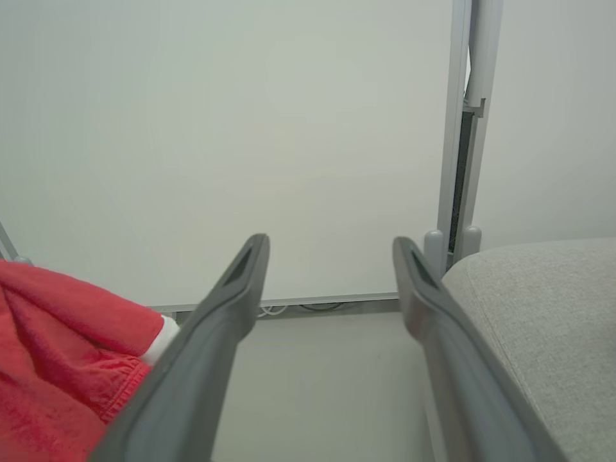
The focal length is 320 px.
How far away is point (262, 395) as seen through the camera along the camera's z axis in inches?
24.86

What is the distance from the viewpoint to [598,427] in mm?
181

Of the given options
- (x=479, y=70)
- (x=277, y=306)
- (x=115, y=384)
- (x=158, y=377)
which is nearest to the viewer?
(x=158, y=377)

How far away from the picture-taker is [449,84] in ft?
1.708

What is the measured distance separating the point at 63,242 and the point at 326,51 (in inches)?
27.38

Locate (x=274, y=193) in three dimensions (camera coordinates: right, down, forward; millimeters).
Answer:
(-67, -76, 638)

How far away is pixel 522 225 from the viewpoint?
25.08 inches

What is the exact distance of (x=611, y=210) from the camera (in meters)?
0.601

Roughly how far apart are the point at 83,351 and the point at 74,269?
0.685 metres

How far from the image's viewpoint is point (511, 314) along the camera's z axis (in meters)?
0.288

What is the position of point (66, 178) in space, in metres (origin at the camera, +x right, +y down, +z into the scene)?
(-0.488, -0.107, 0.658)

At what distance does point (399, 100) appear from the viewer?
1.772ft

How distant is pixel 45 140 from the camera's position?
2.048 feet

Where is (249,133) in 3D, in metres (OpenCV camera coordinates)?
(-0.107, -0.180, 0.588)

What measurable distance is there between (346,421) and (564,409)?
0.437 meters

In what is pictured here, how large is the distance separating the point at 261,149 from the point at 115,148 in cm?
28.0

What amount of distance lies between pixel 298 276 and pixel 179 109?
0.416 metres

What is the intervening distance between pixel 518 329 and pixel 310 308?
0.611 m

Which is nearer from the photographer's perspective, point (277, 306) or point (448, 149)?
point (448, 149)

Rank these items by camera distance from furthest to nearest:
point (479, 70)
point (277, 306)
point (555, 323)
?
point (277, 306) > point (479, 70) > point (555, 323)

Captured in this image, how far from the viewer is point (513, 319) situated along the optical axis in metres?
0.282

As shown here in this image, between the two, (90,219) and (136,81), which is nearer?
(136,81)

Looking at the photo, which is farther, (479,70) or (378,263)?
(378,263)
